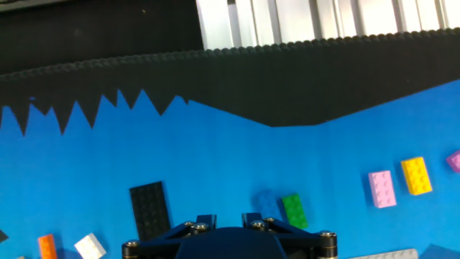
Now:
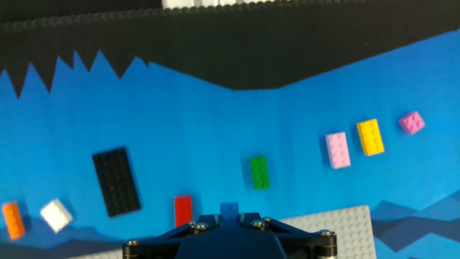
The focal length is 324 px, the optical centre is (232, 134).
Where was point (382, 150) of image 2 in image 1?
[430, 190]
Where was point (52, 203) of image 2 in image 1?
[87, 237]
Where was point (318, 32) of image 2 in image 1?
[356, 69]
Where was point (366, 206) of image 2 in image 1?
[414, 250]
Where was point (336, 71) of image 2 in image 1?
[376, 108]
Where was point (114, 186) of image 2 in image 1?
[150, 223]
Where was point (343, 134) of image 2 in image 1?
[387, 172]
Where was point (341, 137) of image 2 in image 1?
[385, 176]
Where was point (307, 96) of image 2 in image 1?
[346, 132]
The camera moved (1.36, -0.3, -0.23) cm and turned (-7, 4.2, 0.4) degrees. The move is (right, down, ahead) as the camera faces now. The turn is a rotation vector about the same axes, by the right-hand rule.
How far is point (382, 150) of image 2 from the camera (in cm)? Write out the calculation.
Same point in image 1: (430, 190)
Lens distortion: small
With the camera's turn undone = (430, 190) rotated by (7, -4.2, -0.4) degrees = (397, 147)
Disparity in x = 397 − 382 = 15 px
Pixels from centre = 397 − 232 = 165 px
Depth = (focal length × move right − pixels from centre × move ahead) ÷ disparity = (324 × 1.36 − 165 × (-0.23)) ÷ 15 = (440.64 − (-37.95)) ÷ 15 = 478.59 ÷ 15 = 31.9 cm
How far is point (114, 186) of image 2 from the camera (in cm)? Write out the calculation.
Same point in image 1: (150, 223)
Lens distortion: small
With the camera's turn undone = (150, 223) rotated by (7, -4.2, -0.4) degrees = (127, 184)
Disparity in x = 127 − 114 = 13 px
Pixels from centre = 127 − 232 = -105 px
Depth = (focal length × move right − pixels from centre × move ahead) ÷ disparity = (324 × 1.36 − (-105) × (-0.23)) ÷ 13 = (440.64 − 24.15) ÷ 13 = 416.49 ÷ 13 = 32.0 cm
